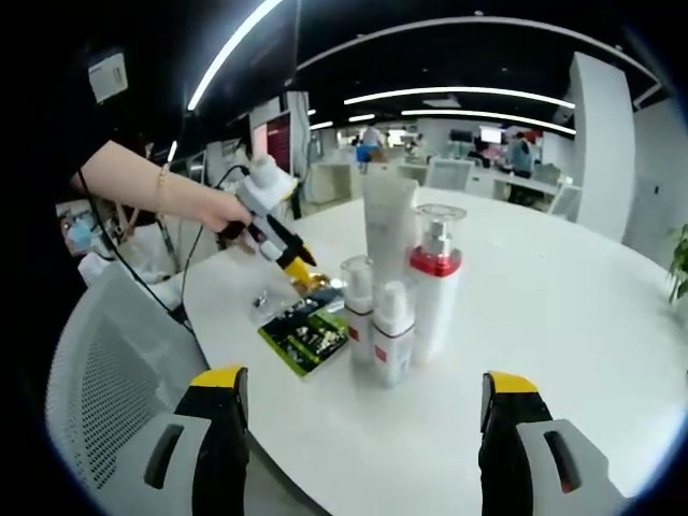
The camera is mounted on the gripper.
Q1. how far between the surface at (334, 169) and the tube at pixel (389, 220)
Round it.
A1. Roughly 366cm in a straight line.

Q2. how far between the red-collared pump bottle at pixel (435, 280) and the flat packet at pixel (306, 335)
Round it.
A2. Roughly 18cm in a straight line.

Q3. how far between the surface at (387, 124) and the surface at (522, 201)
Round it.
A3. Roughly 358cm in a straight line.

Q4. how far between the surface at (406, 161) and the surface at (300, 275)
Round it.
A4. Roughly 276cm in a straight line.

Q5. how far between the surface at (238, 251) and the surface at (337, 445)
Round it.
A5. Roughly 54cm in a straight line.

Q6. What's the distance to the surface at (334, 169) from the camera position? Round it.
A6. I'd estimate 348cm.

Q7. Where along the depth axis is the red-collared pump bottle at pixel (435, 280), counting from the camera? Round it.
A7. Depth: 17cm.

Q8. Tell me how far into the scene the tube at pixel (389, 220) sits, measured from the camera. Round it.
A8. 19cm or so.

